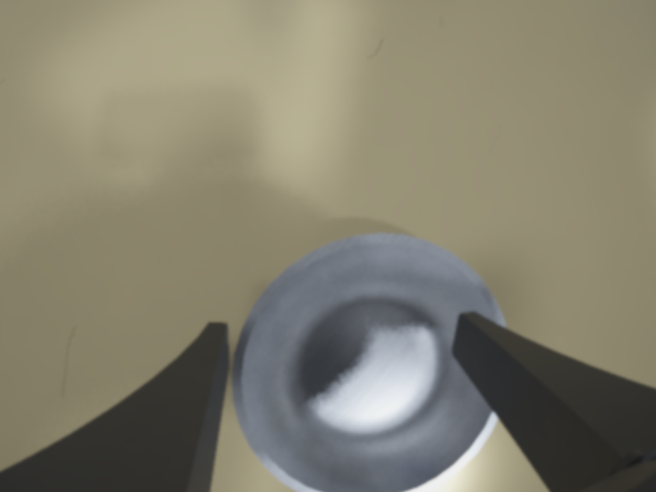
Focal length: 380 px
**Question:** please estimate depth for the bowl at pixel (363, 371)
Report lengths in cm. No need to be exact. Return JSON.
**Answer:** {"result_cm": 13}

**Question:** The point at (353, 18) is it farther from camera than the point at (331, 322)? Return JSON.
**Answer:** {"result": true}

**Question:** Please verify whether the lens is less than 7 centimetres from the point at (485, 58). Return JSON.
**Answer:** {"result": false}

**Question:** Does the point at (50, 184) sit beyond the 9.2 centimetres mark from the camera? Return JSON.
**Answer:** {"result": true}

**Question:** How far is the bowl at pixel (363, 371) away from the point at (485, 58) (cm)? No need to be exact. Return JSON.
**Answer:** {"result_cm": 14}

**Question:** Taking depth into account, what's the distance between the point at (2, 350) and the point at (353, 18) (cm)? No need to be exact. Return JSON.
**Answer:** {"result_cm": 22}

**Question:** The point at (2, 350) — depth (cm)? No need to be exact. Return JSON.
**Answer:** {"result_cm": 12}

